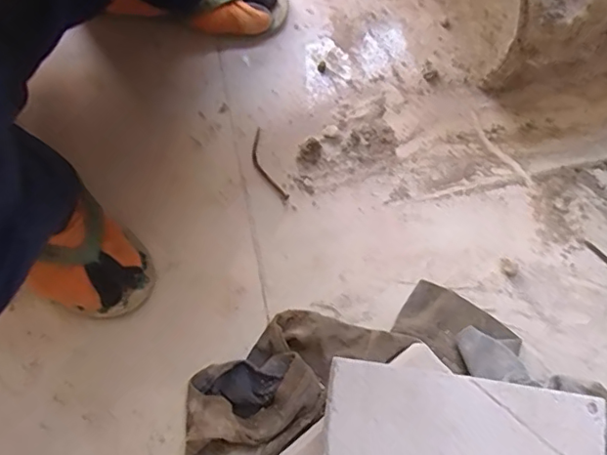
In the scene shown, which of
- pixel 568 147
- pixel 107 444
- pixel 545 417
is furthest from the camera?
pixel 568 147

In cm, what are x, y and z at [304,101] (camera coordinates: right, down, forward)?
(0.1, -14.7, 63.8)

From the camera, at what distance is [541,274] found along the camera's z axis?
1.912ft

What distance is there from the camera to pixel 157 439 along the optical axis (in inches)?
21.34

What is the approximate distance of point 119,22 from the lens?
26.12 inches

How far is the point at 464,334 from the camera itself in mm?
543

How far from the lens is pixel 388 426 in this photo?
40.2 cm

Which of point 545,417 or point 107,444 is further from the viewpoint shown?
point 107,444

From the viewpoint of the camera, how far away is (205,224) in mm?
601

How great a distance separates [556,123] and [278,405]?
1.434ft

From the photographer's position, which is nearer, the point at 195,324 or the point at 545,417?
the point at 545,417

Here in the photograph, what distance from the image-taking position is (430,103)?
2.083 ft

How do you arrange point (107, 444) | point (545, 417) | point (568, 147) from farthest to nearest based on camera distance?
point (568, 147) > point (107, 444) > point (545, 417)

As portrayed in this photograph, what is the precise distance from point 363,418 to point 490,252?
26.8cm

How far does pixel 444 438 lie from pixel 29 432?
40.6 cm

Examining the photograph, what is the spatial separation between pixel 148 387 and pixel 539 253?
43.3 cm

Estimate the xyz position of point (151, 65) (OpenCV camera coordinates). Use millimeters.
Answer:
(-181, -192, 650)

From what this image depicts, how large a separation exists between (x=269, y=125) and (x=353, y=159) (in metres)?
0.10

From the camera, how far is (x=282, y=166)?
0.62 meters

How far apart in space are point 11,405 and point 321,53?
51.0 centimetres

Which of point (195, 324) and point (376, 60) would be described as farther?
point (376, 60)

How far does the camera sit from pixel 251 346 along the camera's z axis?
562 mm

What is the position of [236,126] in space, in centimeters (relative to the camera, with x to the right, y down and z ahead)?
(-7.8, -11.6, 63.0)
